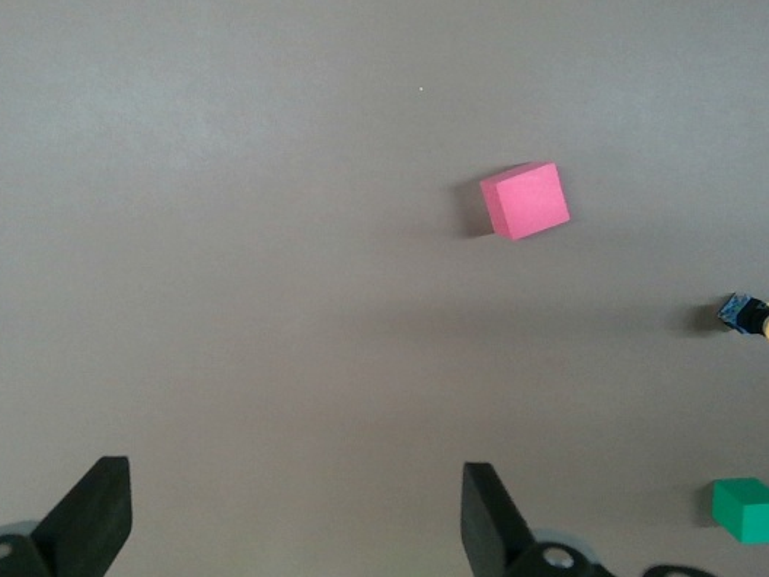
Operator: How far in front of the tool tip does the pink cube sit along the tool axis, ignoring sideways offset? In centimeters, please. Just the number.
Robot: 39.1
Operator: Is the pink cube leftward or rightward of the gripper?
Robot: right
Operator: How far is the pink cube from the tool's pointing line, up or down, in the wrist camera image? In centimeters, please.
Robot: up: 10.1
